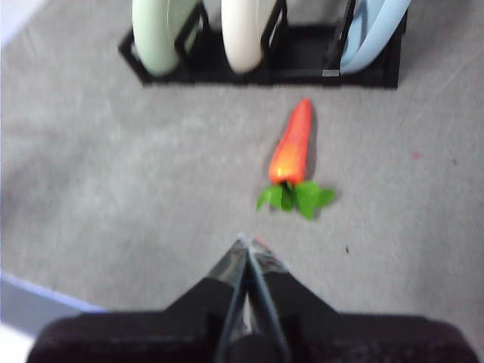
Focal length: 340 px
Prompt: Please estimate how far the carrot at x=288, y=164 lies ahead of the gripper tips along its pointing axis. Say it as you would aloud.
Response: two hundred thirty-seven millimetres

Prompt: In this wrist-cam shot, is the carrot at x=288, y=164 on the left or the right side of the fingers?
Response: right

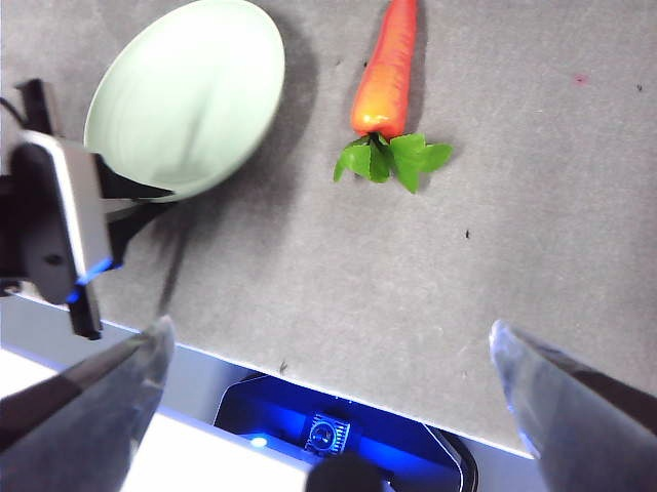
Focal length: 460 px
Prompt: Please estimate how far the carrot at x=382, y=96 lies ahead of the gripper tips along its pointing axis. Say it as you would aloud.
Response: two hundred twenty-four millimetres

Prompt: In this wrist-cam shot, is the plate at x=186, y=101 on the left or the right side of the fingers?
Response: left

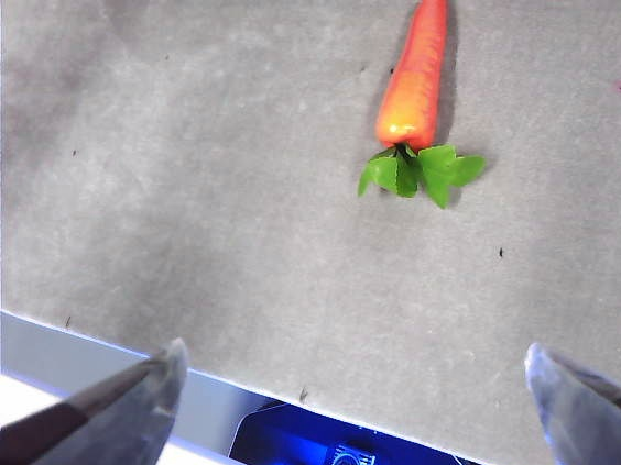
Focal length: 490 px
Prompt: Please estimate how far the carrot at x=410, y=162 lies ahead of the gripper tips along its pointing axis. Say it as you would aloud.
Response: two hundred nine millimetres

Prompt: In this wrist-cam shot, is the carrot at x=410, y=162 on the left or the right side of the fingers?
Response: right

